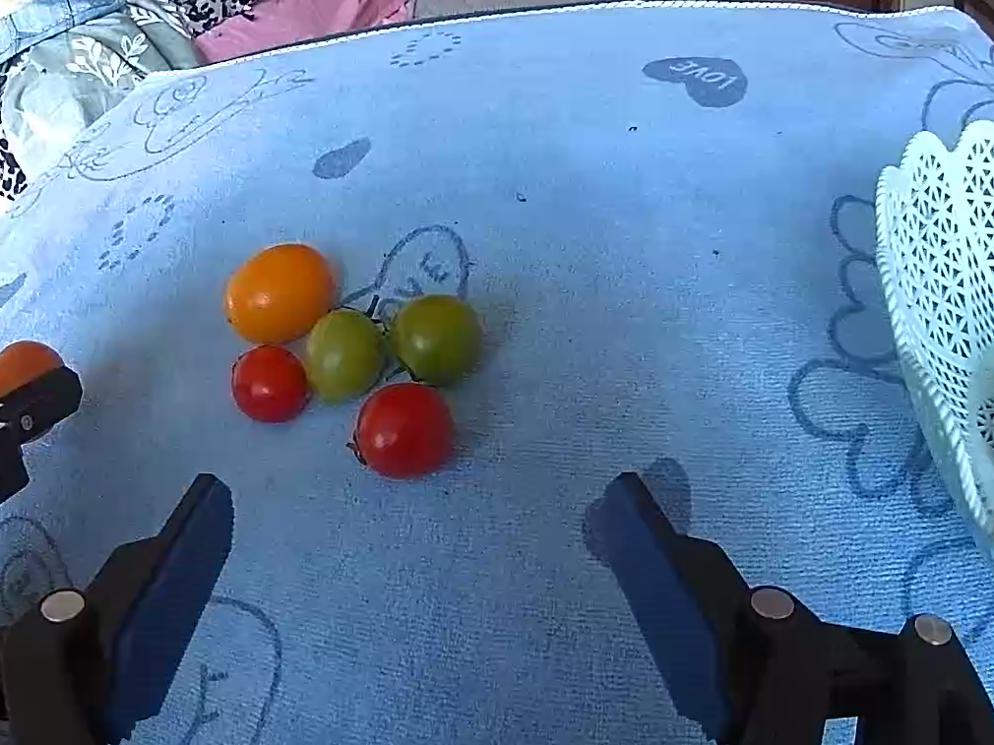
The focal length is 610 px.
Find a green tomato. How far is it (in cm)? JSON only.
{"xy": [437, 337], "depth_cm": 19.4}
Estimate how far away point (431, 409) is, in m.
0.176
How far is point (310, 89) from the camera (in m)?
0.414
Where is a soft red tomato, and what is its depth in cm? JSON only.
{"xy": [268, 377], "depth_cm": 20.4}
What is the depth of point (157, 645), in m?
0.076
